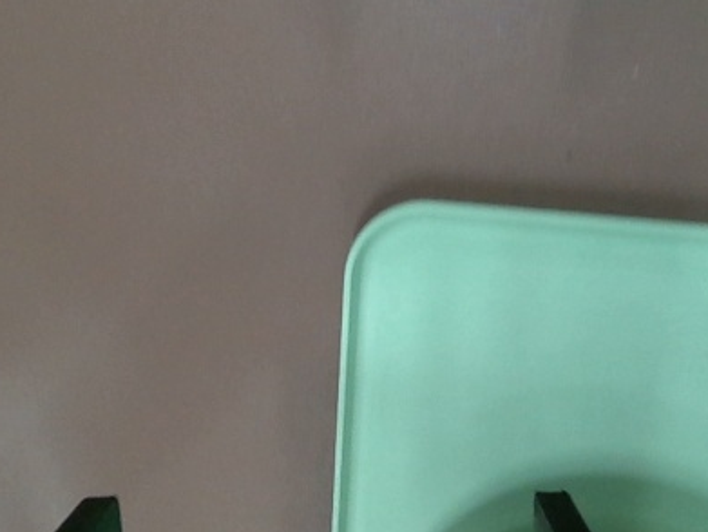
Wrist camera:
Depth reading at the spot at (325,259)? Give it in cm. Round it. Depth: 31 centimeters.
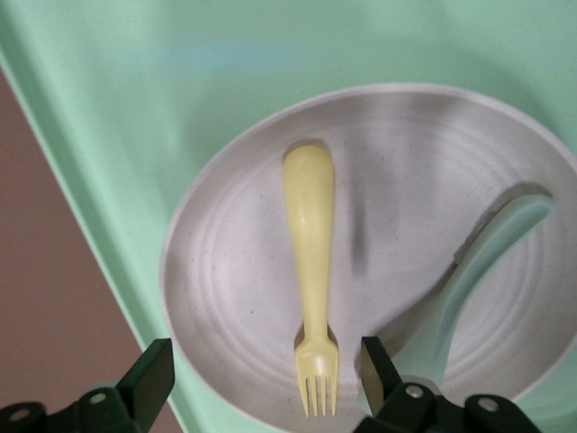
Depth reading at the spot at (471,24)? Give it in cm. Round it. Depth: 13 centimeters.
